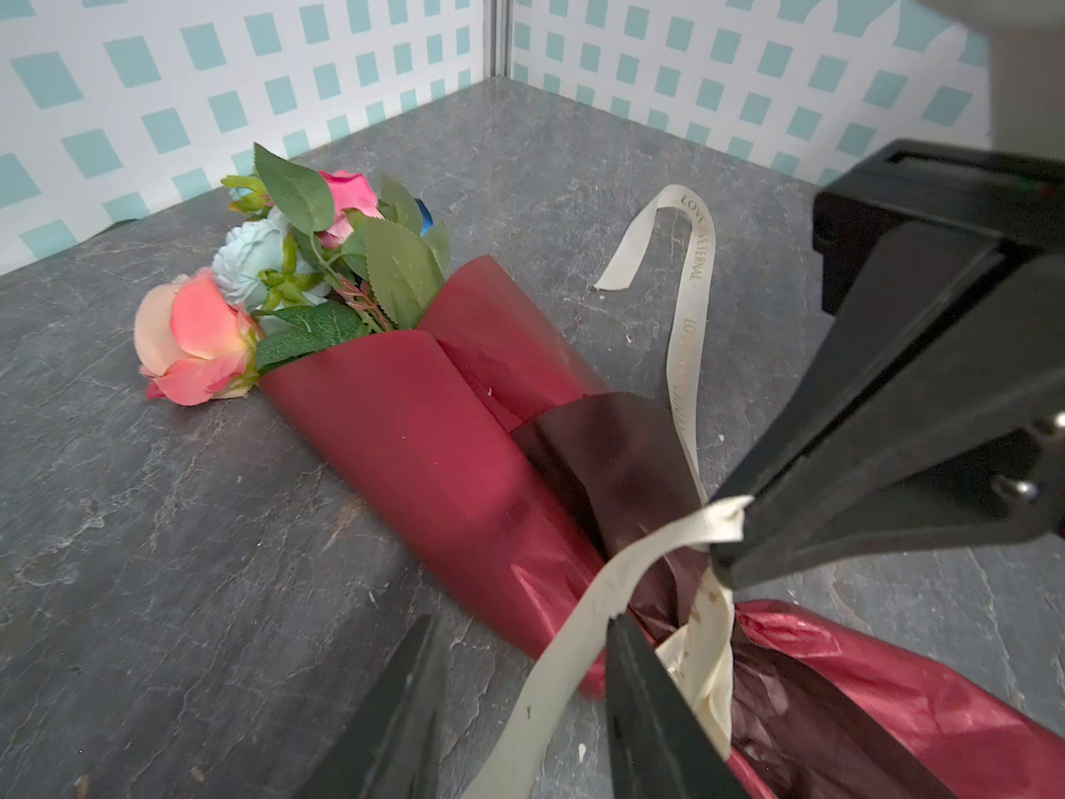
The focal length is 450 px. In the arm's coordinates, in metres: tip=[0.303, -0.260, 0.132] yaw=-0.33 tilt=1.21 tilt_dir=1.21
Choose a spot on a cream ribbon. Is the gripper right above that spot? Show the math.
Cream ribbon: pixel (689, 277)
Going straight down, the gripper lands at: (503, 731)
Gap right in the image ≈ 0.158 m
Gap up in the image ≈ 0.305 m
Image right, in the arm's axes = (cos(yaw), sin(yaw)) = (cos(-0.33), sin(-0.33)) = (0.946, -0.324)
Image up, in the arm's axes = (-sin(yaw), cos(yaw)) = (0.324, 0.946)
Move = gap right × image right + gap up × image up = 0.158 × (0.946, -0.324) + 0.305 × (0.324, 0.946) = (0.248, 0.237) m
Target = tip + move = (0.303, -0.260) + (0.248, 0.237) = (0.551, -0.023) m
Length of the move = √(0.248² + 0.237²) = 0.343 m
Lined up (within 0.02 m)? 0.343 ≥ 0.02, so no
